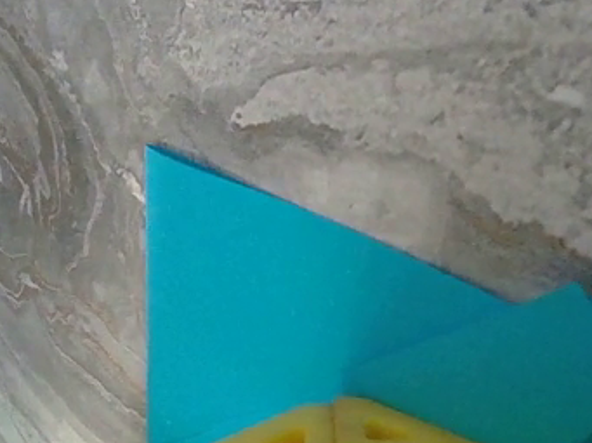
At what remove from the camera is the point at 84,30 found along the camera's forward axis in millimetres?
128

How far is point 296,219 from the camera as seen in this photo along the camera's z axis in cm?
9.5

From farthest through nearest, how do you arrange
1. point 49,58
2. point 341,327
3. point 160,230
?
point 49,58 → point 160,230 → point 341,327

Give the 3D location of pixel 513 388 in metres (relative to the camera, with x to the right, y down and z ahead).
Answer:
(0.024, 0.018, 0.074)

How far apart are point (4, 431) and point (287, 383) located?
153 millimetres

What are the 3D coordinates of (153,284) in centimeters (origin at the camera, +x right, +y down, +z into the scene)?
(-2.6, 1.1, 12.7)

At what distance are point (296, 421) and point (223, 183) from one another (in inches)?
1.50

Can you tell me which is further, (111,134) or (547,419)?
(111,134)

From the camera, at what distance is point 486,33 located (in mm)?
68

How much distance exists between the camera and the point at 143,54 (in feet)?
0.378

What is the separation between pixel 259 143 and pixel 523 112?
0.042 meters

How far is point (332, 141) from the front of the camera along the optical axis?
87mm

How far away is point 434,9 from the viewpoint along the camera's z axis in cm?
7.1

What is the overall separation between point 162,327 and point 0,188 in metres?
0.077

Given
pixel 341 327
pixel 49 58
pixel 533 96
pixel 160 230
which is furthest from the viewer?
pixel 49 58

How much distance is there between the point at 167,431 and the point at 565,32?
0.349 ft

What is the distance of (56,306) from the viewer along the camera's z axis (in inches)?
6.56

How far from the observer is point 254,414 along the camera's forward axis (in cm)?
11.2

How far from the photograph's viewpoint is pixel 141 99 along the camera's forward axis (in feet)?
0.390

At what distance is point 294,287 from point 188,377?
0.037 m

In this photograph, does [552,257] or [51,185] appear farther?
[51,185]

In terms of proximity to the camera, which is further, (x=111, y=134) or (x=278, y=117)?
(x=111, y=134)

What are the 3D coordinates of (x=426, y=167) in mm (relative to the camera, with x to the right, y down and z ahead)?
(15, -6, 77)
